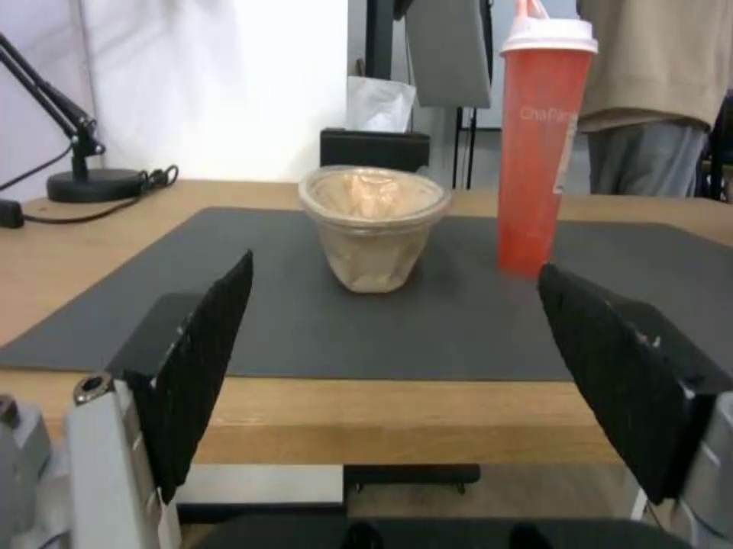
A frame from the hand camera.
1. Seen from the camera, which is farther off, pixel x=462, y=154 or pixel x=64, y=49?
pixel x=462, y=154
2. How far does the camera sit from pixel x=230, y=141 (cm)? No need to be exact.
80
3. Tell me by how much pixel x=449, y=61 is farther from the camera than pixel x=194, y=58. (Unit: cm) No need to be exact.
105
